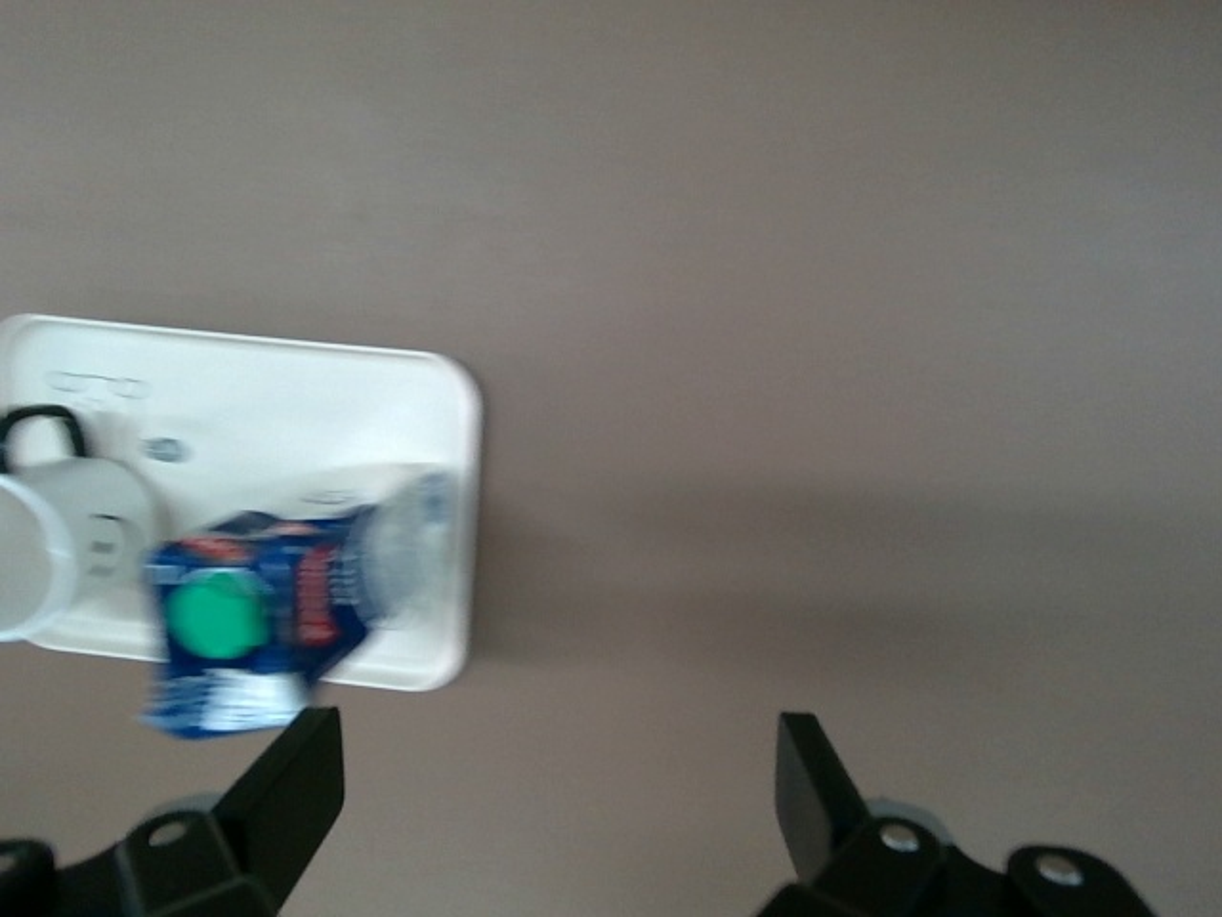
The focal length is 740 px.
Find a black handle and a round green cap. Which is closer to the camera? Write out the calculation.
Black handle: pixel (58, 411), depth ≈ 44.6 cm
Round green cap: pixel (214, 612), depth ≈ 27.2 cm
Depths: 27.2 < 44.6
Closer to the camera: round green cap
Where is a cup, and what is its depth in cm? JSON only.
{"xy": [79, 516], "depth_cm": 40.9}
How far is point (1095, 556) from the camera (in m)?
0.453
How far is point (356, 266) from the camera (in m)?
0.449
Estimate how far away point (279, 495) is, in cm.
47.3
